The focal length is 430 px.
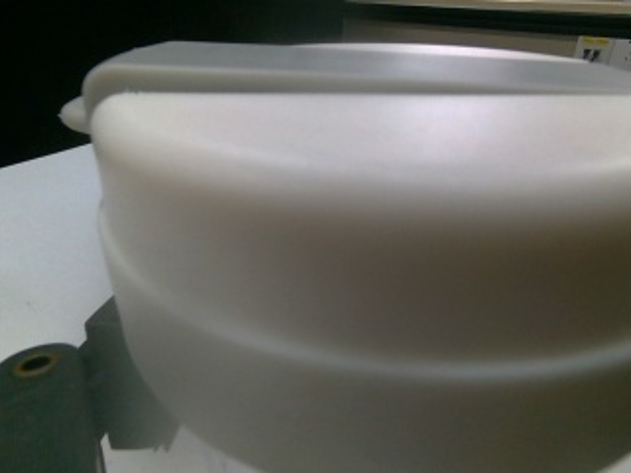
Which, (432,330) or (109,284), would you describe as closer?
(432,330)

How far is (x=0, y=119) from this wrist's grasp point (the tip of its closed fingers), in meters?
0.87

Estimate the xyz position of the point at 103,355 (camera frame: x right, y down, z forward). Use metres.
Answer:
(-0.037, 0.021, 0.076)

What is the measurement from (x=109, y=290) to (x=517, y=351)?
23.6 centimetres

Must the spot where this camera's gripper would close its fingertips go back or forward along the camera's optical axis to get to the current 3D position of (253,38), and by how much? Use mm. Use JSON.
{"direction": "forward", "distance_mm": 1002}

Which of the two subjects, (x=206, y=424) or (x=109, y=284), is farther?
(x=109, y=284)

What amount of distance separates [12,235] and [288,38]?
3.495 feet

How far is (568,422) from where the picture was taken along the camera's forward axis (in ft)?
0.19

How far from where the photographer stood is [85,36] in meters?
0.82

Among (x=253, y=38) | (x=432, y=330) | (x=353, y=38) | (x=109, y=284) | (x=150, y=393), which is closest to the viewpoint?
(x=432, y=330)

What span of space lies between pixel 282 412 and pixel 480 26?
1.43m

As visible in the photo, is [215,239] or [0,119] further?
[0,119]

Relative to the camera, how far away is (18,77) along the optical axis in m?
0.76

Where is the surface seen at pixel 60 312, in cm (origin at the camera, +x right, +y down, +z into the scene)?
(-13.3, 4.0, 22.8)

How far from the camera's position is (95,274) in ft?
0.84

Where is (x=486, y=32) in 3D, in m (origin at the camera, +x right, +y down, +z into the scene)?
(0.503, -0.602, 1.237)

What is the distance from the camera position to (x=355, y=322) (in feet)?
0.18

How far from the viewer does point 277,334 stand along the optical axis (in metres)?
0.06

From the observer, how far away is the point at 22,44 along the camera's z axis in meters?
0.75

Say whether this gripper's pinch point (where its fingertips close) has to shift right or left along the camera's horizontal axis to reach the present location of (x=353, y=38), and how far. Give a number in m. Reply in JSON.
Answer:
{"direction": "right", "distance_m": 0.116}

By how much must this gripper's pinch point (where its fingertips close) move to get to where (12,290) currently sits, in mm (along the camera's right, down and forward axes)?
(-182, 24, 132)

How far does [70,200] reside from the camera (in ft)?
1.12

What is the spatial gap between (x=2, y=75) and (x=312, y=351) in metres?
0.91

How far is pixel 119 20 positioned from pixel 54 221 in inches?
28.32

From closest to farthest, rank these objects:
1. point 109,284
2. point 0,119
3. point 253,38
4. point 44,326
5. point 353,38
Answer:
point 44,326, point 109,284, point 0,119, point 253,38, point 353,38

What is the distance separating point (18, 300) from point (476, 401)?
25.6 centimetres

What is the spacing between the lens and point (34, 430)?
0.177 feet
